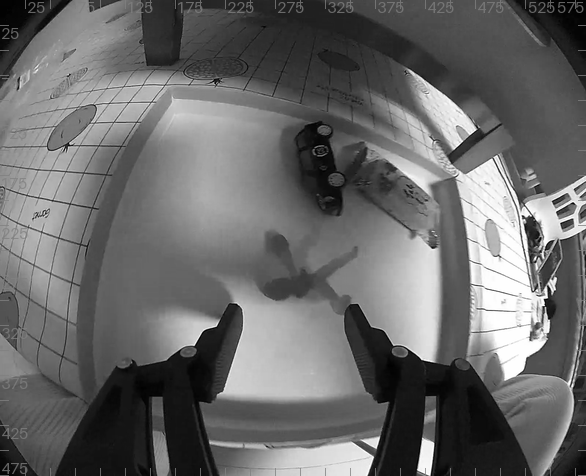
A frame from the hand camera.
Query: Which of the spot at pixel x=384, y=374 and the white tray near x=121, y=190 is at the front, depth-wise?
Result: the spot at pixel x=384, y=374
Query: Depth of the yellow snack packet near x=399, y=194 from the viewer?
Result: 16.4cm
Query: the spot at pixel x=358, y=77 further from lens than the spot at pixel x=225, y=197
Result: yes
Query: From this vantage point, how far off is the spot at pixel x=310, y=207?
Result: 16.3cm
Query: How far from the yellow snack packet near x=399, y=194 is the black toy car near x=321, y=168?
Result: 6.8cm
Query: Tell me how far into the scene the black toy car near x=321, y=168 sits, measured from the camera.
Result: 15.4cm
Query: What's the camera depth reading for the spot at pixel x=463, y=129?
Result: 31.2cm
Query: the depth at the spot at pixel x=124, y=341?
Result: 10.7cm
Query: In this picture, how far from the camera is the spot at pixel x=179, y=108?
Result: 15.4cm
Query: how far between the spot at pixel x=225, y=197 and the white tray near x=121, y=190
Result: 8.3cm
